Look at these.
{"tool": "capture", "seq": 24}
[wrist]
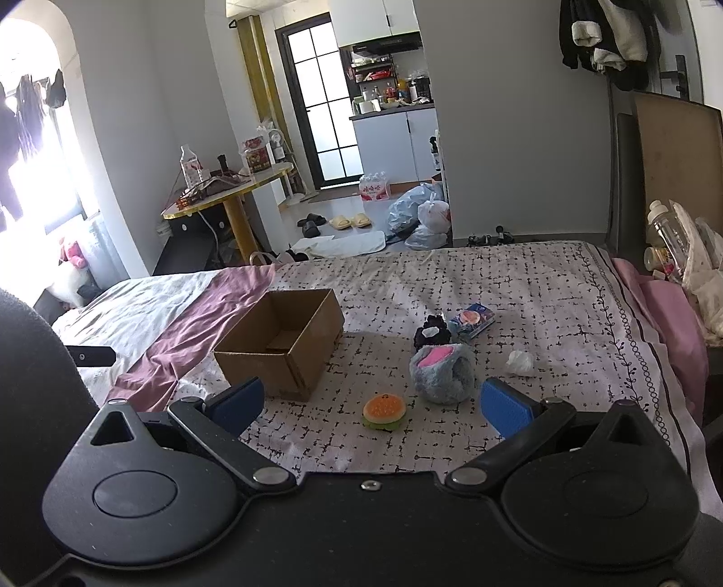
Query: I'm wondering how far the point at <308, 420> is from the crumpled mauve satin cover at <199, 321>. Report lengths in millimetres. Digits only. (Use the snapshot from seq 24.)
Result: 540
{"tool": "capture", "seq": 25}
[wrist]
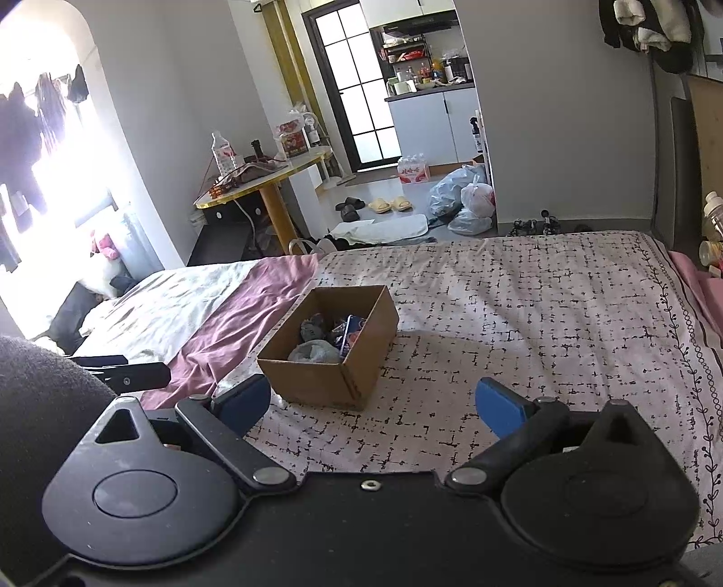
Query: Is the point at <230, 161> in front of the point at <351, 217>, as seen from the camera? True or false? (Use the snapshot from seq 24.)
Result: True.
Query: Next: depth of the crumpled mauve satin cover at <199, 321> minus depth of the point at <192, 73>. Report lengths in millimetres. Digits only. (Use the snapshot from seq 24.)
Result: -624
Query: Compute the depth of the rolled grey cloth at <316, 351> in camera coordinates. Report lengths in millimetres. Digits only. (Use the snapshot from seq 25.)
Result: 516
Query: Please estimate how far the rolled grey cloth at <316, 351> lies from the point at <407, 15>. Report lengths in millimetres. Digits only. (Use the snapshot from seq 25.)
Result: 2845
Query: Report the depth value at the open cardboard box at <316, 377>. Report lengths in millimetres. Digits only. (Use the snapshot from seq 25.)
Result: 452
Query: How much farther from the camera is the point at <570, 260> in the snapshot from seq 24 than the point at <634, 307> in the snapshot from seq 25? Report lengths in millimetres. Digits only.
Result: 218
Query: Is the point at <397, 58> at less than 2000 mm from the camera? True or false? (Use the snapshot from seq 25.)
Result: False.
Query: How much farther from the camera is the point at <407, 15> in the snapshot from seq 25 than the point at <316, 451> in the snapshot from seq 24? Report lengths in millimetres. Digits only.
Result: 1583
